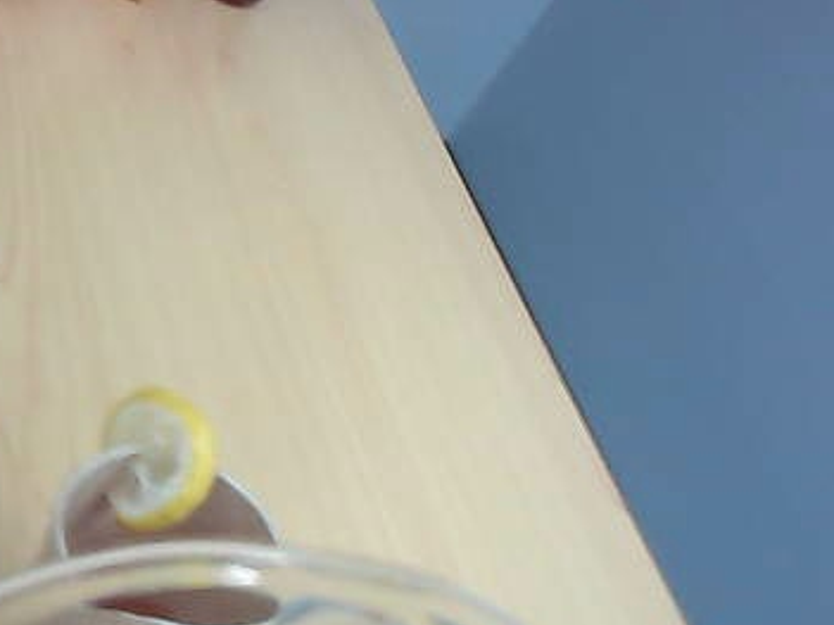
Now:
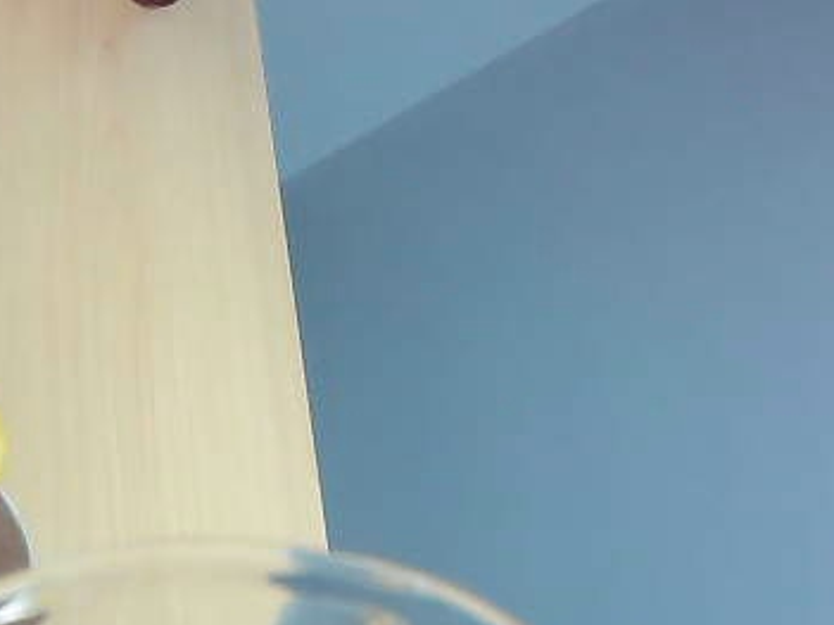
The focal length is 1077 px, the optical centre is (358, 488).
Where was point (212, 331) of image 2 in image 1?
[407, 279]
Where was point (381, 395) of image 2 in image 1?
[628, 291]
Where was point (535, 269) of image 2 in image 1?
[746, 97]
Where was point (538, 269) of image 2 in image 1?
[749, 96]
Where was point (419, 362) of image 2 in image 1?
[655, 242]
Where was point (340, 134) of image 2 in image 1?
[499, 53]
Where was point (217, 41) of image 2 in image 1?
[325, 9]
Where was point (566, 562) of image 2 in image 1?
out of view
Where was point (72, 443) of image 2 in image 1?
[304, 426]
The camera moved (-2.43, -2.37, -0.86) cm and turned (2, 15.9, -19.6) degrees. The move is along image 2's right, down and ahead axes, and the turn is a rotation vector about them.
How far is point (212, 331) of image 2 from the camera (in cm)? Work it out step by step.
Match in image 1: (407, 279)
Lens distortion: small
Without the rotation = (407, 279) rotated by (-2, -15.9, 19.6) degrees = (173, 292)
Disparity in x = 173 − 212 = -39 px
Pixels from centre = 173 − 358 = -185 px
Depth = (focal length × move right − pixels from centre × move ahead) / disparity = (1077 × (-2.43) − (-185) × (-0.86)) / (-39) = (-2617.11 − 159.1) / (-39) = -2776.21 / (-39) = 71.2 cm
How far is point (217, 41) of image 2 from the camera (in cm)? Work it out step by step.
Match in image 1: (325, 9)
Lens distortion: small
Without the rotation = (325, 9) rotated by (-2, -15.9, 19.6) degrees = (187, 7)
Disparity in y = 7 − 41 = -34 px
Pixels from centre = 7 − 488 = -481 px
Depth = (focal length × move down − pixels from centre × move ahead) / disparity = (1077 × (-2.37) − (-481) × (-0.86)) / (-34) = (-2552.49 − 413.66) / (-34) = -2966.15 / (-34) = 87.2 cm
